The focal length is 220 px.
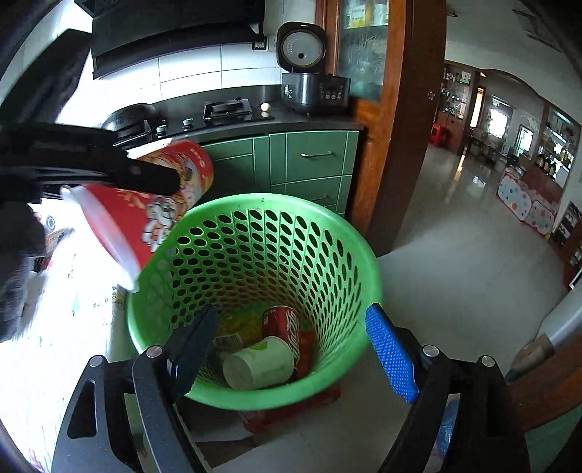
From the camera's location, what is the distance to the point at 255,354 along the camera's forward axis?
274 millimetres

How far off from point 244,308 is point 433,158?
3.76 m

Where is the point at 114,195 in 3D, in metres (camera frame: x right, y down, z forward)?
(-0.097, -0.029, 0.093)

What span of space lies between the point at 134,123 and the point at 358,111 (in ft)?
3.08

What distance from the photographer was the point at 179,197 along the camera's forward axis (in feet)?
0.45

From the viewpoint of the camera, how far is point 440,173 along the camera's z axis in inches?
95.48

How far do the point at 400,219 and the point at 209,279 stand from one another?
1060 mm

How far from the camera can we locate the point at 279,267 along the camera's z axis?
0.37 metres

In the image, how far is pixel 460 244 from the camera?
139.4 cm

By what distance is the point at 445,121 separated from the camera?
324.6 centimetres

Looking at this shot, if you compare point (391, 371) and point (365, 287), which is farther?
point (365, 287)

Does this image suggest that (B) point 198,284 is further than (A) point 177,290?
Yes

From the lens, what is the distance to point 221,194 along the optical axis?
2.530ft

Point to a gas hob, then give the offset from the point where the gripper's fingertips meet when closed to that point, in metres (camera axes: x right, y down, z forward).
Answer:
[227, 109], offset (-0.255, -0.598, 0.632)

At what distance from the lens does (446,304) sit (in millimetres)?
1018

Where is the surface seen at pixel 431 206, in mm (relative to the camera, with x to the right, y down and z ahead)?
(1320, -387, 1760)

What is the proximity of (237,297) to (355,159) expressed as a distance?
82.0cm

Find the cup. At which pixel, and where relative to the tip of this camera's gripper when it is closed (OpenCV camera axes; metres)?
[146,204], offset (-0.085, -0.062, -0.019)

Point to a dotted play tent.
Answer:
(527, 204)

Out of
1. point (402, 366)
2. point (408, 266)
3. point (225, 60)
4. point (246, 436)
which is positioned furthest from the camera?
point (408, 266)
